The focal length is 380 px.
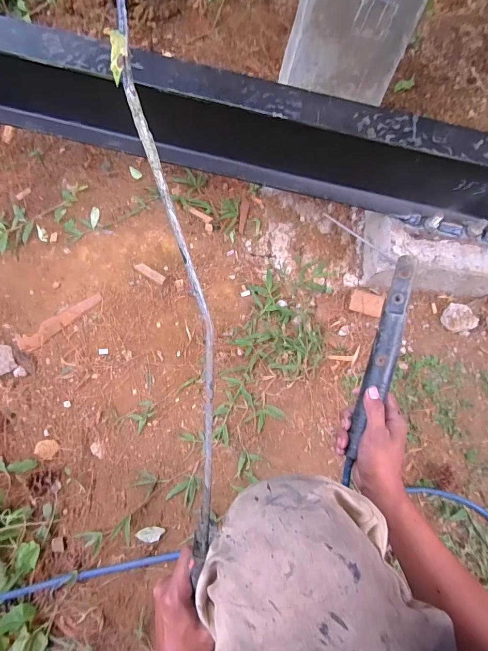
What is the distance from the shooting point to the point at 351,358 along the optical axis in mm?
783

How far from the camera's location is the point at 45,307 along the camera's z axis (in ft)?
2.635

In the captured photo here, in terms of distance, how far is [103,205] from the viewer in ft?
2.867

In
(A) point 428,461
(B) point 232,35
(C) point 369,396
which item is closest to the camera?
(C) point 369,396

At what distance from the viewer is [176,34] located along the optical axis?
40.19 inches

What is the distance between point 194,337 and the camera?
2.559 feet

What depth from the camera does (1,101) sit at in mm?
739

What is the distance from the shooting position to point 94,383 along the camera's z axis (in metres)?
0.750

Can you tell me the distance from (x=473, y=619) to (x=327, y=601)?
0.263 m

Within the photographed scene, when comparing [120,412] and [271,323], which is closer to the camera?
[120,412]

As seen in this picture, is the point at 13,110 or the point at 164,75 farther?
the point at 13,110

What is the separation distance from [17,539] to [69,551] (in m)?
0.094

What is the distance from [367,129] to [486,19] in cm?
88.6

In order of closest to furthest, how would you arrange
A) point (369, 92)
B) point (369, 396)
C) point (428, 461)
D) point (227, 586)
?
point (227, 586) < point (369, 396) < point (428, 461) < point (369, 92)

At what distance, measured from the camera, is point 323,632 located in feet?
0.803

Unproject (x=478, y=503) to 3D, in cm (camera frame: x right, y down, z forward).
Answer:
(41.6, 31.8, 68.3)

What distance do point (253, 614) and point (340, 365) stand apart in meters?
0.575

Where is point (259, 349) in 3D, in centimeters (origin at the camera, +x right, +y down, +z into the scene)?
(2.9, 5.1, 77.7)

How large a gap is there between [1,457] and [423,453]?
0.805 m

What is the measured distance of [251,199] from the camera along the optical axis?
916 millimetres

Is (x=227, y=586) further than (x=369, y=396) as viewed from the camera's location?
No

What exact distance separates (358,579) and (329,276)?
657mm

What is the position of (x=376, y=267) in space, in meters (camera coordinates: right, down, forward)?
(0.271, -0.117, 0.810)
